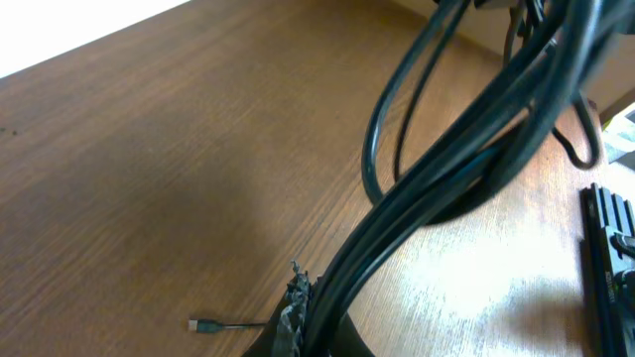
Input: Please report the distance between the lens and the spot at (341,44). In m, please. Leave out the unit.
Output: 0.60
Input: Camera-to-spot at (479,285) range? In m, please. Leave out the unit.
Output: 0.37
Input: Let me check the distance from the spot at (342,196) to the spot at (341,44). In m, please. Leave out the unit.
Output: 0.35
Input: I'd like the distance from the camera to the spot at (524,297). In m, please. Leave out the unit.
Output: 0.37
